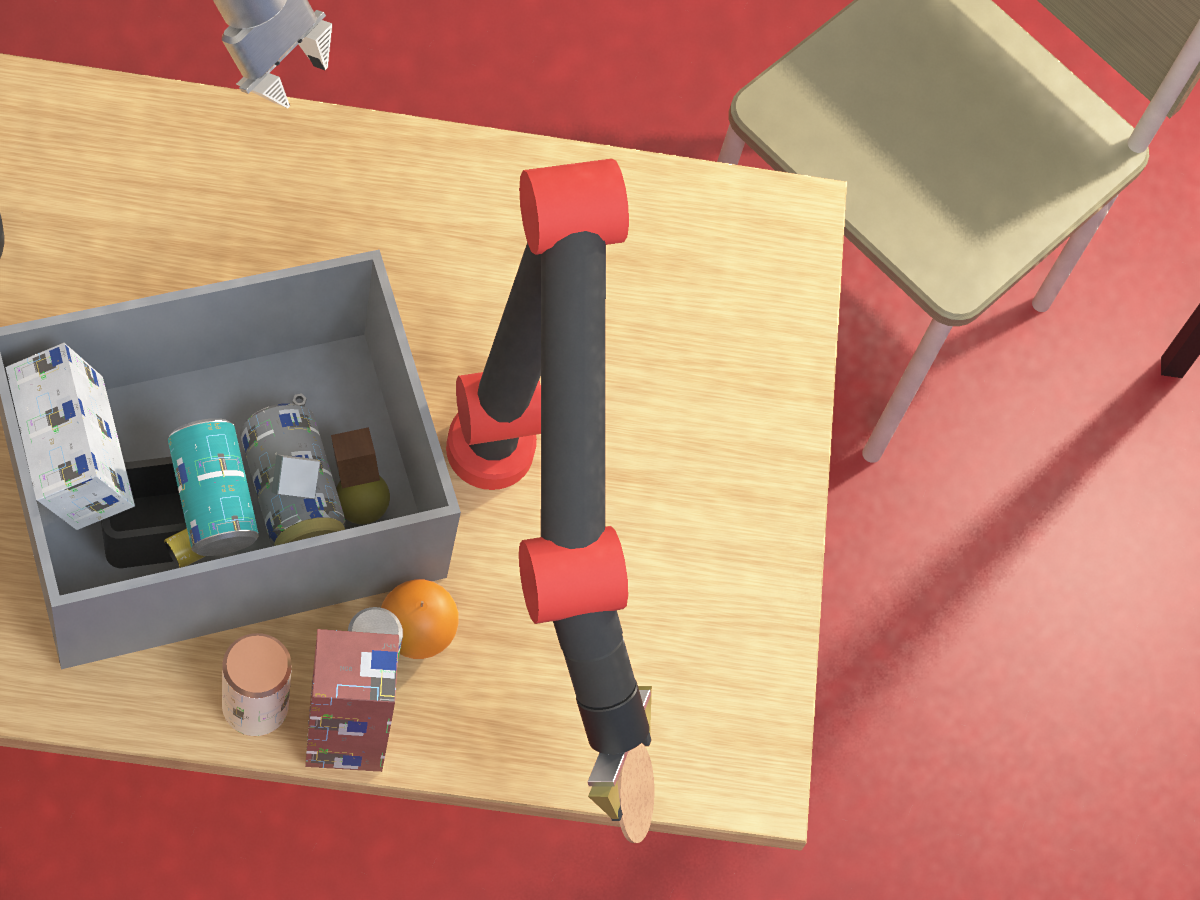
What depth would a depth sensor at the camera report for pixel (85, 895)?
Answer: roughly 3.40m
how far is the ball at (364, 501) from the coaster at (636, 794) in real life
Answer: roughly 0.51m
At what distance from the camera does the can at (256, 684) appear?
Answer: roughly 2.51m
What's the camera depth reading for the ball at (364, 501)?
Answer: roughly 2.68m
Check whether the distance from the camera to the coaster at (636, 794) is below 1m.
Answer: no
